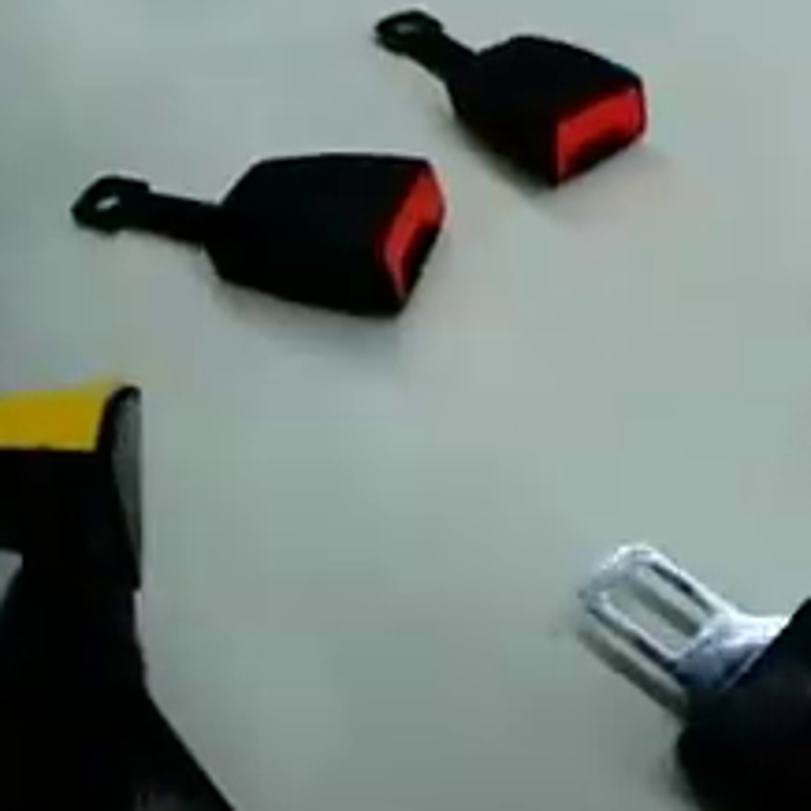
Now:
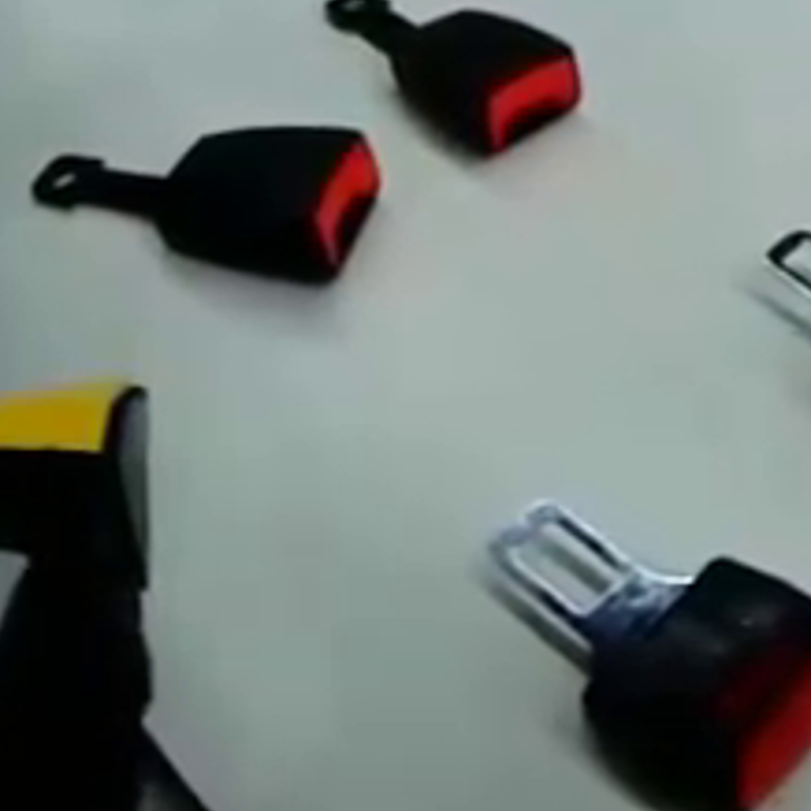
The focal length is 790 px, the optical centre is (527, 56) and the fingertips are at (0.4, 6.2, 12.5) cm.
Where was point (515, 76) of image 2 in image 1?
[581, 105]
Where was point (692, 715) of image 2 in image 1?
[788, 755]
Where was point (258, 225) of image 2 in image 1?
[317, 255]
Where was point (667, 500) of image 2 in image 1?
[753, 539]
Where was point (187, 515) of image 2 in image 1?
[251, 558]
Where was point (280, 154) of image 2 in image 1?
[341, 182]
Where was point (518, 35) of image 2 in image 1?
[582, 63]
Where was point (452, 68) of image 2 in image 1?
[514, 96]
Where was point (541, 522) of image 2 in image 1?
[631, 566]
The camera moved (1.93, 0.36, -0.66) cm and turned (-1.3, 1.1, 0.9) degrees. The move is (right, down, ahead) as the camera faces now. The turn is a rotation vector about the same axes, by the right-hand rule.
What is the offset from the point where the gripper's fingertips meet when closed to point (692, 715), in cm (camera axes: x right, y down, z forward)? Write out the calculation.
In image 1: (788, 755)
Lens distortion: too large to triangulate
Estimated depth ≈ 10.8 cm
Right of the camera ≈ 3.1 cm
Down from the camera ≈ 12.5 cm
Offset = (right, down, depth) - fingertips = (3.1, 12.5, 10.8) - (0.4, 6.2, 12.5) = (2.7, 6.3, -1.7) cm
Would closing now pinch that exact spot? no
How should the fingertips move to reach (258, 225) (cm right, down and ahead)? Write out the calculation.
In image 1: (317, 255)
Lens distortion: too large to triangulate
Estimated depth ≈ 23.9 cm
Right of the camera ≈ -8.6 cm
Down from the camera ≈ 5.4 cm
Offset = (right, down, depth) - fingertips = (-8.6, 5.4, 23.9) - (0.4, 6.2, 12.5) = (-9.0, -0.8, 11.4) cm
Would closing now pinch that exact spot? no
